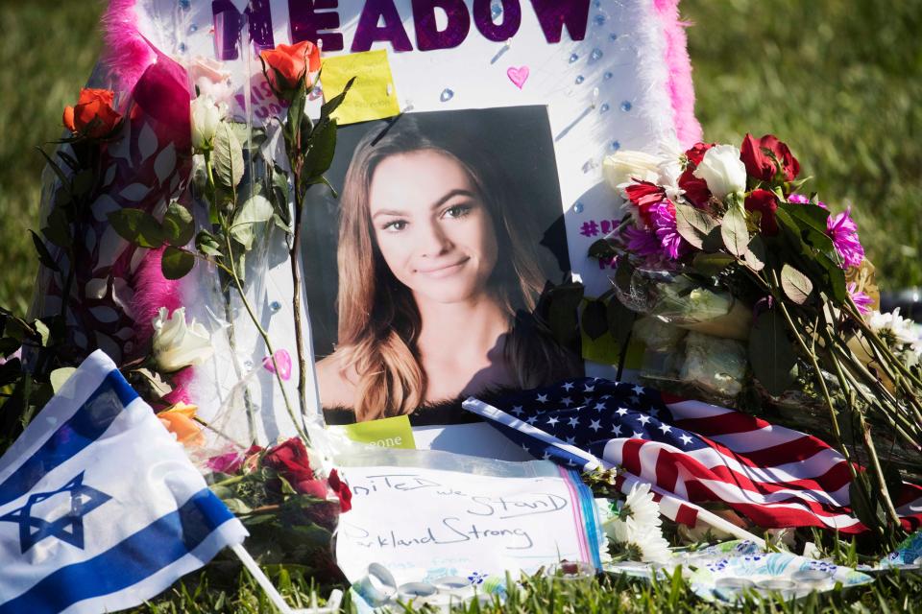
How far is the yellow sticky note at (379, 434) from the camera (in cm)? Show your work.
Opposite edges: (346, 436), (411, 426)
Actual span ≈ 5.6 cm
Span in the image = √((411 - 346)² + (436 - 426)²) = 66 px
Focal length ≈ 4720 px
Depth = focal length · actual span / span in the image = 4720 · 5.6 / 66 = 400.5 cm
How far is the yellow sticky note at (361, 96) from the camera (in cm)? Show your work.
Opposite edges: (322, 92), (393, 81)
Actual span ≈ 6.3 cm
Span in the image = √((393 - 322)² + (92 - 81)²) = 72 px
Depth = focal length · actual span / span in the image = 4720 · 6.3 / 72 = 413.0 cm
